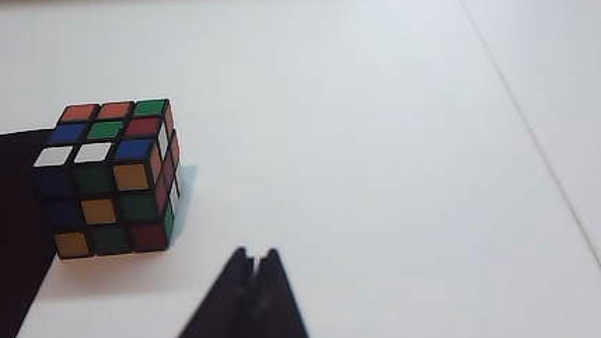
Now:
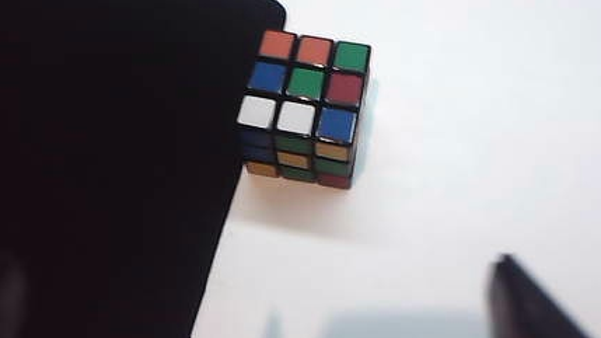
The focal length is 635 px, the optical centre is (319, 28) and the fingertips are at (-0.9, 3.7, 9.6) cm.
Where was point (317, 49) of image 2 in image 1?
[116, 109]
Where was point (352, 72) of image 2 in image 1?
[150, 116]
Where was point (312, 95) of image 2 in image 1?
[109, 136]
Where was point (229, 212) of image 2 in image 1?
[37, 294]
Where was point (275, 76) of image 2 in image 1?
[74, 131]
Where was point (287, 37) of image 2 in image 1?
[89, 106]
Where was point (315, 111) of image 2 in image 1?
[113, 145]
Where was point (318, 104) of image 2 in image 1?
[116, 140]
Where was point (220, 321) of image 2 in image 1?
out of view
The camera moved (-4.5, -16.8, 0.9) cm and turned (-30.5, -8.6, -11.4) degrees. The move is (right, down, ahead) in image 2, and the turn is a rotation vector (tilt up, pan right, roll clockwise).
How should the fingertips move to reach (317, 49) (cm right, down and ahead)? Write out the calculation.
Match in image 1: (116, 109)
Lens distortion: small
With the camera's turn undone = (116, 109) rotated by (30.5, 8.6, 11.4) degrees = (228, -276)
Shift in y = -276 - 49 = -325 px
Pixels from centre = -276 - 28 = -304 px
Depth = (focal length * move down - pixels from centre * move ahead) / shift = (635 * (-16.8) - (-304) * 0.9) / (-325) = (-10668 - (-273.6)) / (-325) = -10394.4 / (-325) = 32.0 cm
Right of the camera = (x - centre x) * depth / focal length = (317 - 319) * 32.0 / 635 = -0.1 cm
Down from the camera = (y - centre y) * depth / focal length = (49 - 28) * 32.0 / 635 = 1.1 cm
Offset = (right, down, depth) - fingertips = (-0.1, 1.1, 32.0) - (-0.9, 3.7, 9.6) = (0.8, -2.6, 22.4) cm
Between the fingers? no
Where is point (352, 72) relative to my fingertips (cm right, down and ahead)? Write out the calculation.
Match in image 1: (150, 116)
Lens distortion: small
With the camera's turn undone = (150, 116) rotated by (30.5, 8.6, 11.4) degrees = (262, -261)
Shift in y = -261 - 72 = -333 px
Pixels from centre = -261 - 28 = -289 px
Depth = (focal length * move down - pixels from centre * move ahead) / shift = (635 * (-16.8) - (-289) * 0.9) / (-333) = (-10668 - (-260.1)) / (-333) = -10407.9 / (-333) = 31.3 cm
Right of the camera = (x - centre x) * depth / focal length = (352 - 319) * 31.3 / 635 = 1.6 cm
Down from the camera = (y - centre y) * depth / focal length = (72 - 28) * 31.3 / 635 = 2.2 cm
Offset = (right, down, depth) - fingertips = (1.6, 2.2, 31.3) - (-0.9, 3.7, 9.6) = (2.5, -1.5, 21.7) cm
Between the fingers? no
